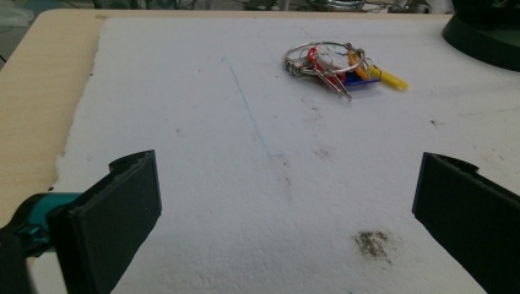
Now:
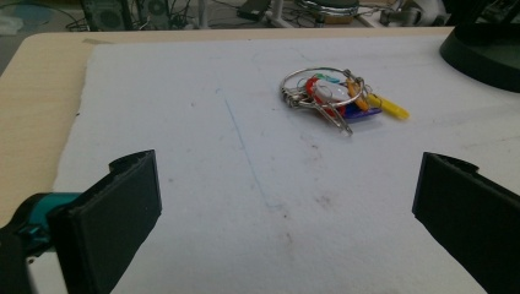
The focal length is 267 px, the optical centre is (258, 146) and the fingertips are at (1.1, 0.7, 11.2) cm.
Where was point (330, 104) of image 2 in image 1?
[331, 71]
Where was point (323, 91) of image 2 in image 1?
[324, 58]
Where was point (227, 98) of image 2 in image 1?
[232, 66]
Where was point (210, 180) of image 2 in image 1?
[215, 132]
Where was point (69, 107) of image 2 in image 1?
[82, 71]
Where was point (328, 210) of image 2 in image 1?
[325, 160]
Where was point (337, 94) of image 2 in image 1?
[338, 63]
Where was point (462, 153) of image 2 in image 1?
[459, 120]
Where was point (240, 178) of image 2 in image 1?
[243, 131]
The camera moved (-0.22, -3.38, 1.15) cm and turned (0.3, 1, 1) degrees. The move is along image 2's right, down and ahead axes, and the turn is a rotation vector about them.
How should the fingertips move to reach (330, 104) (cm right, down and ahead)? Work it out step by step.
Same point in image 1: (331, 71)
Lens distortion: small
With the camera's turn undone = (331, 71) rotated by (-0.3, -1, -1) degrees = (325, 72)
Parallax in y = 72 - 104 = -32 px
Pixels from centre = 72 - 146 = -74 px
Depth = (focal length · move down - pixels from centre · move ahead) / parallax = (267 · (-3.38) - (-74) · 1.15) / (-32) = (-902.46 - (-85.1)) / (-32) = -817.36 / (-32) = 25.5 cm
Right of the camera = (x - centre x) · depth / focal length = (330 - 258) · 25.5 / 267 = 6.9 cm
Down from the camera = (y - centre y) · depth / focal length = (104 - 146) · 25.5 / 267 = -4.0 cm
Offset = (right, down, depth) - fingertips = (6.9, -4.0, 25.5) - (1.1, 0.7, 11.2) = (5.8, -4.7, 14.3) cm
Is that point where the fingertips would close? no
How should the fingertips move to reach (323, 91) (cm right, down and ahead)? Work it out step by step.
Same point in image 1: (324, 58)
Lens distortion: small
With the camera's turn undone = (324, 58) rotated by (-0.3, -1, -1) degrees = (317, 59)
Parallax in y = 59 - 91 = -32 px
Pixels from centre = 59 - 146 = -87 px
Depth = (focal length · move down - pixels from centre · move ahead) / parallax = (267 · (-3.38) - (-87) · 1.15) / (-32) = (-902.46 - (-100.05)) / (-32) = -802.41 / (-32) = 25.1 cm
Right of the camera = (x - centre x) · depth / focal length = (323 - 258) · 25.1 / 267 = 6.1 cm
Down from the camera = (y - centre y) · depth / focal length = (91 - 146) · 25.1 / 267 = -5.2 cm
Offset = (right, down, depth) - fingertips = (6.1, -5.2, 25.1) - (1.1, 0.7, 11.2) = (5.0, -5.9, 13.9) cm
Is that point where the fingertips would close? no
